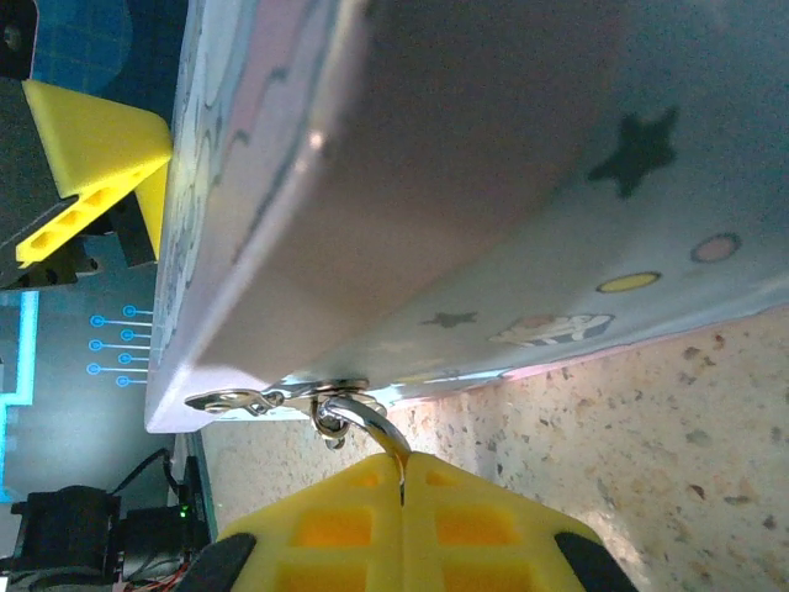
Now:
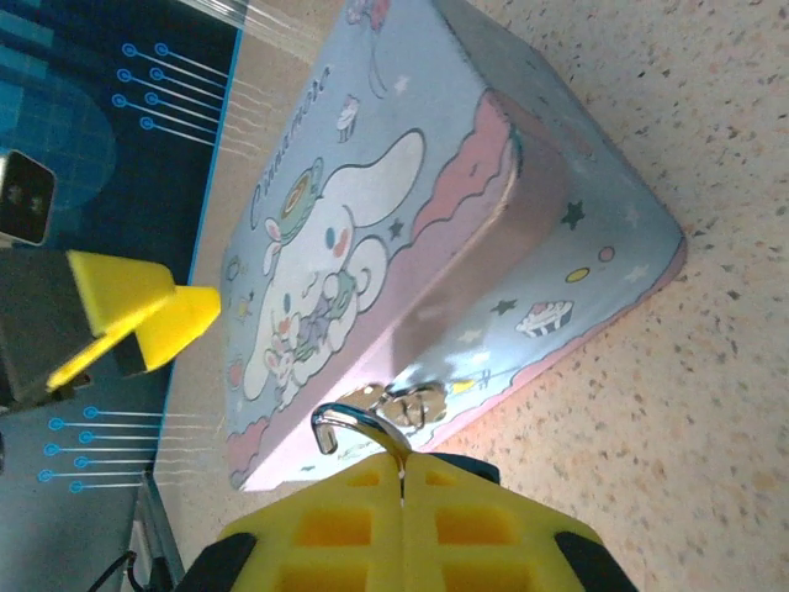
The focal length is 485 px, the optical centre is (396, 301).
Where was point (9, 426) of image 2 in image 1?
[54, 321]
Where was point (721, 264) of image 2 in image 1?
out of view
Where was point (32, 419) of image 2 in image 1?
[75, 316]
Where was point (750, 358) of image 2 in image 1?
out of view
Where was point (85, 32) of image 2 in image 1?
out of view
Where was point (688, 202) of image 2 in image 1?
out of view
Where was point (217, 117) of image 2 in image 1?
out of view
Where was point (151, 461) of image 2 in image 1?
hidden
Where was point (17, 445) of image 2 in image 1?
[64, 340]
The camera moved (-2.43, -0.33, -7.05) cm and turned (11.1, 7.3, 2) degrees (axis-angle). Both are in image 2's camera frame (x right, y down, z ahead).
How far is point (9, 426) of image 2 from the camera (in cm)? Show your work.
Match in image 1: (54, 321)
Lens distortion: small
With the camera's turn undone = (54, 321) rotated by (-11.1, -7.3, -2) degrees = (-59, 440)
Disparity in x = -59 - 9 = -68 px
Pixels from centre = -59 - 396 = -455 px
Depth = (focal length * move right - pixels from centre * move ahead) / disparity = (485 * (-2.43) - (-455) * (-7.05)) / (-68) = (-1178.55 - 3207.75) / (-68) = -4386.3 / (-68) = 64.5 cm
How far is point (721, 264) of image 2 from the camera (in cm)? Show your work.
Match in image 1: out of view, so can't triangulate
Depth by eye ~ 12.7 cm
